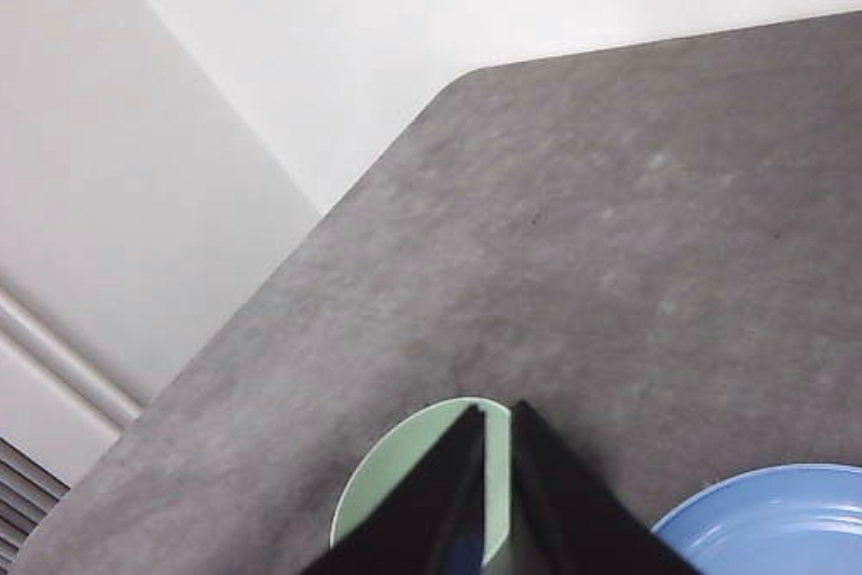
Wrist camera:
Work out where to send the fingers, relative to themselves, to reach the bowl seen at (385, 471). Left: 7.6 cm, down: 26.9 cm, forward: 33.9 cm.
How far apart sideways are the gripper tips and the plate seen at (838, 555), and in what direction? Right: 16.6 cm.
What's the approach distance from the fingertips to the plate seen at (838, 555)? ~19.0 cm.
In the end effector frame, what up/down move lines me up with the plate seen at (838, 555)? Down: 20.3 cm.
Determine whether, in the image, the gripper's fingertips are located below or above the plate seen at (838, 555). Above.
